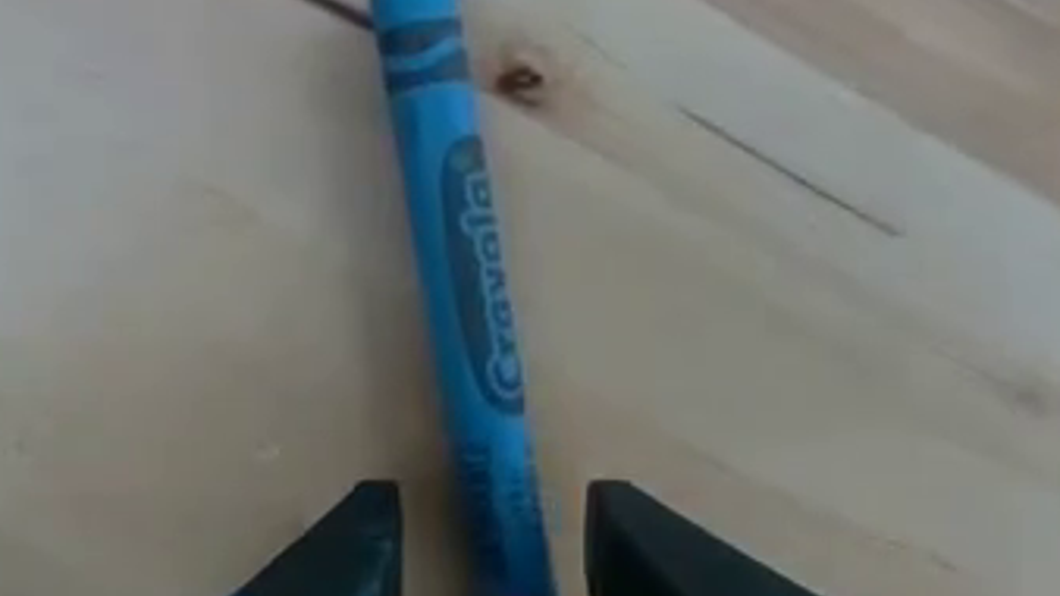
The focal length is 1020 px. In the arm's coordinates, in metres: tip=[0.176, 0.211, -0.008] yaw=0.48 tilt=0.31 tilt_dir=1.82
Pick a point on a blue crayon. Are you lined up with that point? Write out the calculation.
Blue crayon: pixel (471, 381)
Going straight down, the gripper lands at: (505, 533)
Gap right in the picture ≈ -0.004 m
Gap up in the picture ≈ 0.017 m
Picture right, in the arm's axes = (cos(yaw), sin(yaw)) = (cos(0.48), sin(0.48)) = (0.887, 0.462)
Picture up, in the arm's axes = (-sin(yaw), cos(yaw)) = (-0.462, 0.887)
Move = gap right · picture right + gap up · picture up = -0.004 · (0.887, 0.462) + 0.017 · (-0.462, 0.887) = (-0.011, 0.013) m
Goal = tip + move = (0.176, 0.211) + (-0.011, 0.013) = (0.165, 0.224) m
Length of the move = √((-0.011)² + 0.013²) = 0.017 m
Lined up (within 0.02 m)? 0.017 < 0.02, so yes
